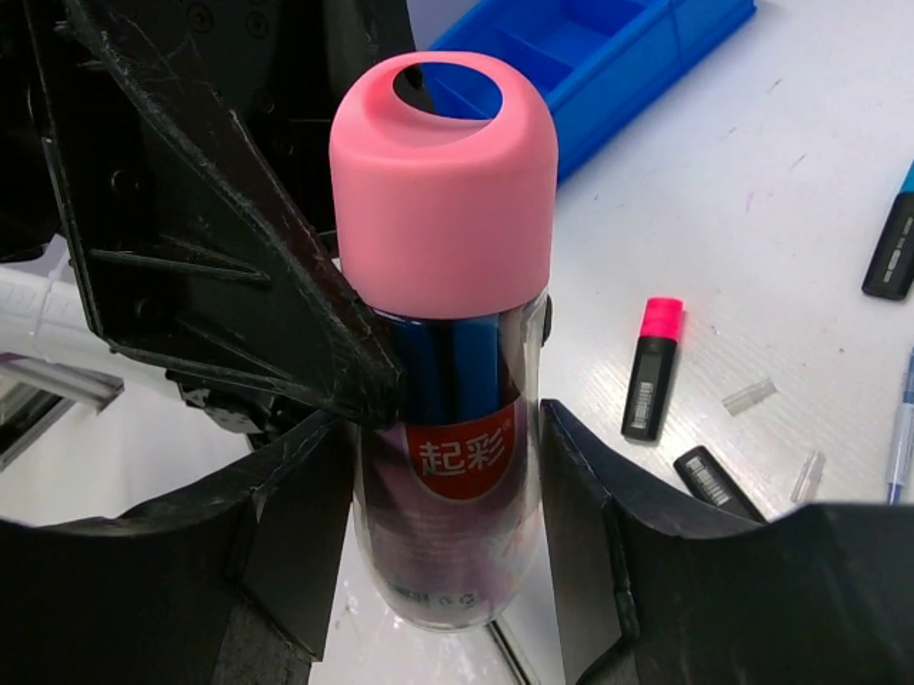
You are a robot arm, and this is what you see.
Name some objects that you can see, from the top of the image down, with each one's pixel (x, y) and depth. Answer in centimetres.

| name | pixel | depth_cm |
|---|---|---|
| blue plastic tray | [596, 64] | 45.4 |
| pink and black marker | [651, 374] | 38.6 |
| small clear plastic piece | [737, 403] | 36.5 |
| small clear plastic piece | [806, 488] | 32.6 |

